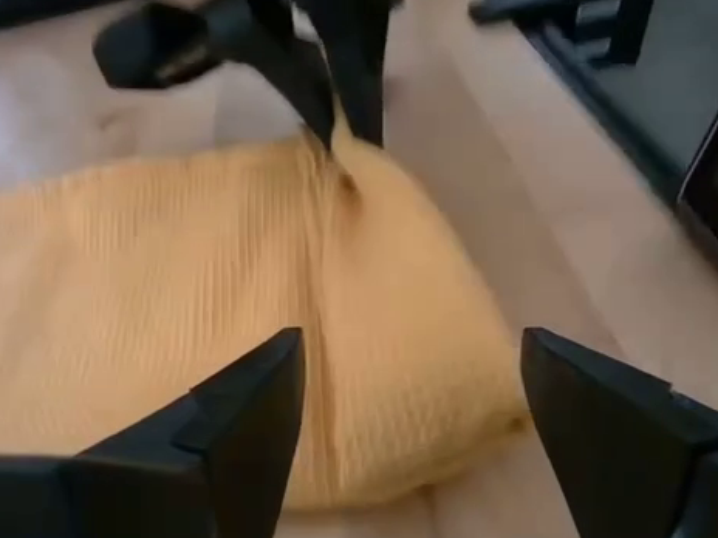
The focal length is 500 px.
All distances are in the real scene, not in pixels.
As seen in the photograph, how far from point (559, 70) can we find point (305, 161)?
152mm

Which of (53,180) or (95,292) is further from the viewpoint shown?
(53,180)

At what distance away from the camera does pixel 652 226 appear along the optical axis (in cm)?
19.1

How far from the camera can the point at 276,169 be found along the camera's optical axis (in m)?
0.239

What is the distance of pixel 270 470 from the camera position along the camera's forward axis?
0.265 ft

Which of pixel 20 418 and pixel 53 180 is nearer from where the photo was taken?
pixel 20 418

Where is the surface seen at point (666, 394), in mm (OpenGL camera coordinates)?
(45, -19, -73)

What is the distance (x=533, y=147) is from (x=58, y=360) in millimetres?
224

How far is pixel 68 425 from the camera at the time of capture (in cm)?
17.5

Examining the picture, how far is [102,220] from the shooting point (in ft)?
0.809

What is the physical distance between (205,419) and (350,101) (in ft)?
0.604

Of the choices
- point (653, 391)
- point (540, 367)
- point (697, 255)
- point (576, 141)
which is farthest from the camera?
point (576, 141)

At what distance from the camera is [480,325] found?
137mm

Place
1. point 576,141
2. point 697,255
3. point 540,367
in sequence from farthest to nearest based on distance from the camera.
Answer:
point 576,141 > point 697,255 > point 540,367

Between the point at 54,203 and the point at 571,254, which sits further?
the point at 54,203

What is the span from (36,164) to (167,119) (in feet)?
0.272

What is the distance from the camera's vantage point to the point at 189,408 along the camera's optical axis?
0.230 feet

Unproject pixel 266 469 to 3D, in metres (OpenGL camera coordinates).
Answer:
(-0.014, -0.032, -0.079)

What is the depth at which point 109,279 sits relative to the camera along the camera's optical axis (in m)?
0.221

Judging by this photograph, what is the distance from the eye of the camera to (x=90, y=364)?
0.192m

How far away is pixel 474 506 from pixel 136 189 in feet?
0.706

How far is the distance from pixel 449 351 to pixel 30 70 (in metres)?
0.440

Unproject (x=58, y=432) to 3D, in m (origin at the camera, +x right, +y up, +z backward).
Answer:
(-0.105, -0.057, -0.175)
